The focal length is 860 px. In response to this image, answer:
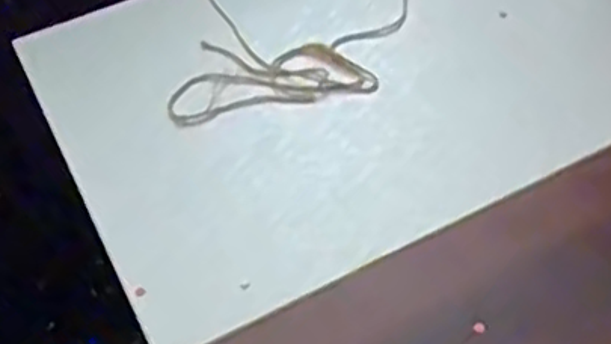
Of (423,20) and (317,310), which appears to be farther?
(423,20)

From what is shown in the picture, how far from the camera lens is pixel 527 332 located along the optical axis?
15.42 inches

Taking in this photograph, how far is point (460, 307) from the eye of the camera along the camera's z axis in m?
0.401

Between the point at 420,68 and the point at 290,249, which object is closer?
the point at 290,249

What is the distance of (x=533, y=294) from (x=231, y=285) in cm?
14.4

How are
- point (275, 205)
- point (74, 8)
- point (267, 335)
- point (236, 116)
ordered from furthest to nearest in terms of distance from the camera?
point (74, 8) > point (236, 116) > point (275, 205) > point (267, 335)

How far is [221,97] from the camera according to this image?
0.520 m

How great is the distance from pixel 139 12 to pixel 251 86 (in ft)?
0.376

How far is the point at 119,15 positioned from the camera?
582mm

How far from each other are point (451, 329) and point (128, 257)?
16.4 cm

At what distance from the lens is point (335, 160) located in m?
0.474

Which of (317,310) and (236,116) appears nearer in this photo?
(317,310)

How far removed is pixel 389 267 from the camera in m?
0.421

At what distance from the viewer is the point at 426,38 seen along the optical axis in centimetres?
53.9

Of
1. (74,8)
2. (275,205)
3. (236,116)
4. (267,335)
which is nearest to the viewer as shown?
(267,335)

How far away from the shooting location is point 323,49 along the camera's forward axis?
1.779 feet

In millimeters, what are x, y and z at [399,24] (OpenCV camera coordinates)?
(61, -96, 558)

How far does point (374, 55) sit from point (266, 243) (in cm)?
15.9

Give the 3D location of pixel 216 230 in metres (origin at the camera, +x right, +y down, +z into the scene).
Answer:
(-0.046, 0.030, 0.452)

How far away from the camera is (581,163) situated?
45.4 centimetres

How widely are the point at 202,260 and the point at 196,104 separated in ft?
0.384

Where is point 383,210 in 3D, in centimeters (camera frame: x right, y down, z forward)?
(4.0, 2.0, 44.4)

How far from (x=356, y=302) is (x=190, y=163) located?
13.3 cm
